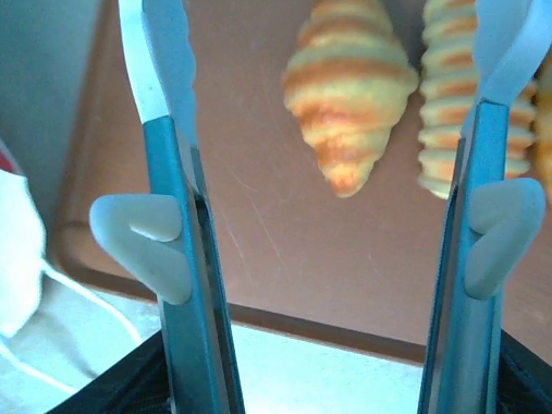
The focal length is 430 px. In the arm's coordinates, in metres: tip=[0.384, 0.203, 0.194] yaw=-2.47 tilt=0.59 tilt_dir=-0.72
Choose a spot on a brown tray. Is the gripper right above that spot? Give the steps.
Brown tray: at (323, 268)
Going straight down, the gripper lands at: (365, 269)
Gap right in the image ≈ -0.027 m
Gap up in the image ≈ 0.000 m
Image right, in the arm's axes = (cos(yaw), sin(yaw)) = (cos(-2.47), sin(-2.47)) = (-0.783, -0.622)
Image up, in the arm's axes = (-sin(yaw), cos(yaw)) = (0.622, -0.783)
Move = gap right × image right + gap up × image up = -0.027 × (-0.783, -0.622) + 0.000 × (0.622, -0.783) = (0.021, 0.017) m
New position = tip + move = (0.384, 0.203) + (0.021, 0.017) = (0.405, 0.220) m
Length of the move = √(0.021² + 0.017²) = 0.027 m
Lined up (within 0.02 m)? 0.027 ≥ 0.02, so no
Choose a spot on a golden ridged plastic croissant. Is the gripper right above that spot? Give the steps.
Golden ridged plastic croissant: at (449, 77)
Going straight down, the gripper lands at: (365, 269)
Gap right in the image ≈ 0.052 m
Gap up in the image ≈ 0.111 m
Image right, in the arm's axes = (cos(yaw), sin(yaw)) = (cos(-2.47), sin(-2.47)) = (-0.783, -0.622)
Image up, in the arm's axes = (-sin(yaw), cos(yaw)) = (0.622, -0.783)
Move = gap right × image right + gap up × image up = 0.052 × (-0.783, -0.622) + 0.111 × (0.622, -0.783) = (0.028, -0.119) m
New position = tip + move = (0.384, 0.203) + (0.028, -0.119) = (0.412, 0.084) m
Length of the move = √(0.028² + (-0.119)²) = 0.122 m
Lined up (within 0.02 m)? 0.122 ≥ 0.02, so no
